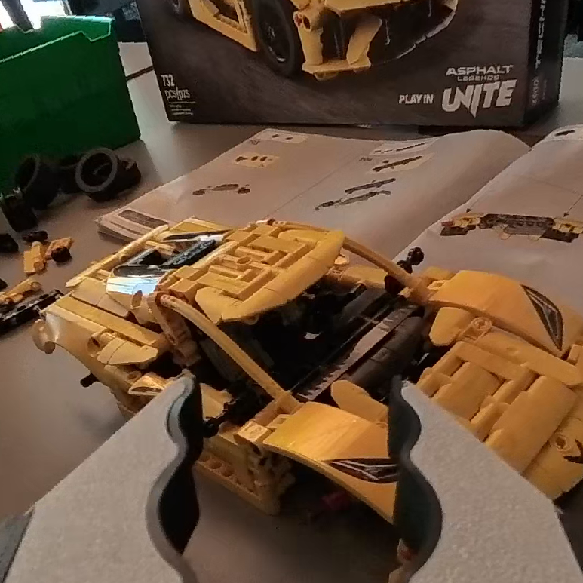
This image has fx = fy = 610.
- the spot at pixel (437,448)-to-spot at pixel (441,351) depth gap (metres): 0.125
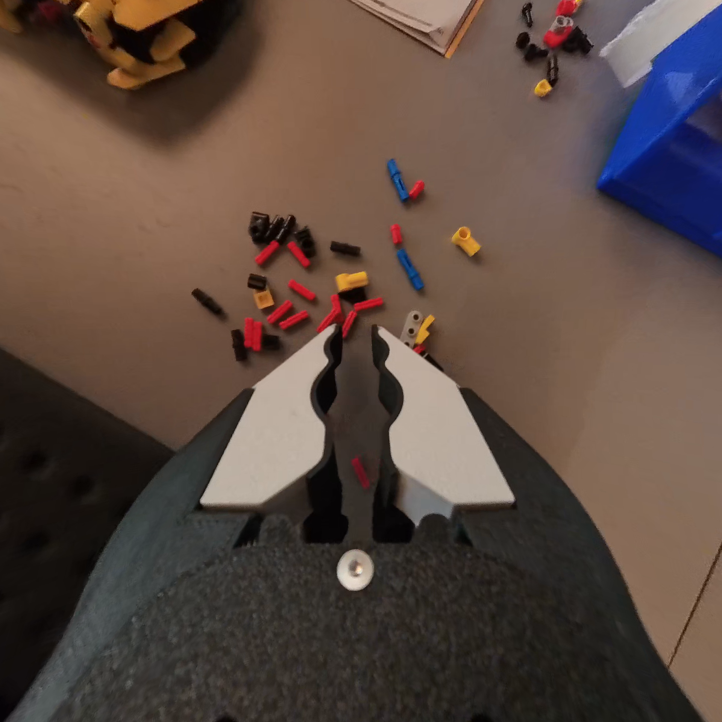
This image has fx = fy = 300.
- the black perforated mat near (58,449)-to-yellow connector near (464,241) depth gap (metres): 0.038
